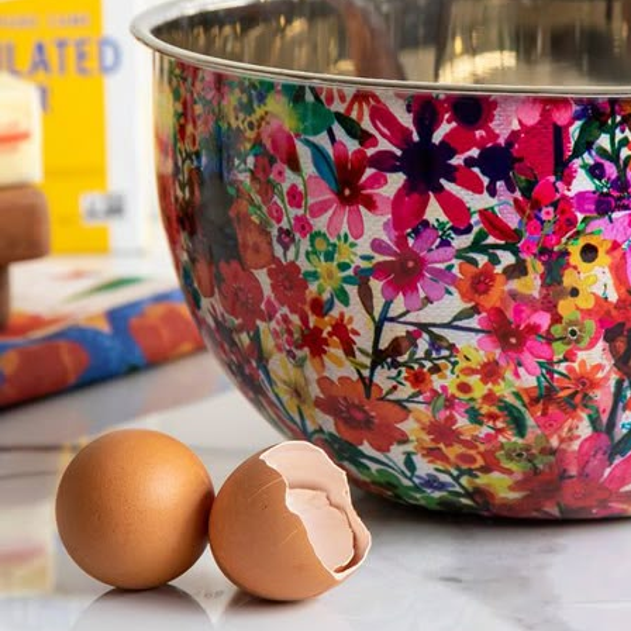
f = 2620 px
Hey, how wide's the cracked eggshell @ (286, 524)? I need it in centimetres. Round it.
4 cm
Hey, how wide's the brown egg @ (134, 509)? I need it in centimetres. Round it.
4 cm
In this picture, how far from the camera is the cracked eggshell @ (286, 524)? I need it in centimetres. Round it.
72 cm
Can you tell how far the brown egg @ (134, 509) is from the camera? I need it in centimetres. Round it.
73 cm
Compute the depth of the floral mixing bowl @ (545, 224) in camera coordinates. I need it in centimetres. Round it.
71 cm
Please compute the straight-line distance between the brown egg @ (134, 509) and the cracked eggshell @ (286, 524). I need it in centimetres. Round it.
5 cm
